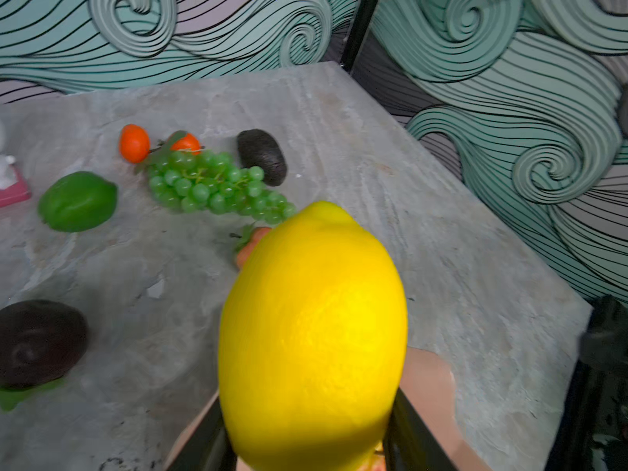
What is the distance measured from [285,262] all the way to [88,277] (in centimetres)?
28.3

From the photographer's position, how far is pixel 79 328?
0.205 m

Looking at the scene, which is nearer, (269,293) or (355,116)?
(269,293)

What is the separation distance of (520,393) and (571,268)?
334mm

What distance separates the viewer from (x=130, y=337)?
240mm

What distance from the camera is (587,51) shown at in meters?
0.425

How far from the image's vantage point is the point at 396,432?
0.071 m

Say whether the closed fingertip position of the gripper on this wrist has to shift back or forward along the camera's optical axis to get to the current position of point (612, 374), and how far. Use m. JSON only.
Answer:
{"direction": "forward", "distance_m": 0.051}

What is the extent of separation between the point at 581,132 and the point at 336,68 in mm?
485

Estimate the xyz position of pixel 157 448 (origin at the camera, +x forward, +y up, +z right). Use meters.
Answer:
(0.207, -0.162, -0.128)

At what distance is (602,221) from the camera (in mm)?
479

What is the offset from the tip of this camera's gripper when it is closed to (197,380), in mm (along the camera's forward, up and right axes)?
(147, -72, -105)

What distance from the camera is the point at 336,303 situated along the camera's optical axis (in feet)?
0.232

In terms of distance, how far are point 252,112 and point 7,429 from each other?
0.452 metres

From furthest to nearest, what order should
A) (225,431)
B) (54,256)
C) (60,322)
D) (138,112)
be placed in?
(138,112) → (54,256) → (60,322) → (225,431)

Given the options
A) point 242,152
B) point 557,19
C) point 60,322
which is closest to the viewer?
point 60,322

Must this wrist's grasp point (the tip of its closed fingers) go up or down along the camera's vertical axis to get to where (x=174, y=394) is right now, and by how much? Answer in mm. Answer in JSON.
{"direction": "down", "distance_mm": 79}

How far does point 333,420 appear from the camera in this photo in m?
0.068

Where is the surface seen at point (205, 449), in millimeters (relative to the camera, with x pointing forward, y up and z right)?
(62, -49, -26)

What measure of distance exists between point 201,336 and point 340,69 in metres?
0.631

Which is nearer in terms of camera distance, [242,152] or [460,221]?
[242,152]

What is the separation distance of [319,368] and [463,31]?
0.664 meters

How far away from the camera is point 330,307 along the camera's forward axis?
0.230 ft

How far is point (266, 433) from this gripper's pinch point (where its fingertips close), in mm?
27

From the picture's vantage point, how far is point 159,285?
272 mm

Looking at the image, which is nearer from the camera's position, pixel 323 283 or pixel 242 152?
pixel 323 283

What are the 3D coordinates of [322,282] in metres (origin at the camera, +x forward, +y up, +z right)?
(0.073, -0.012, 0.002)
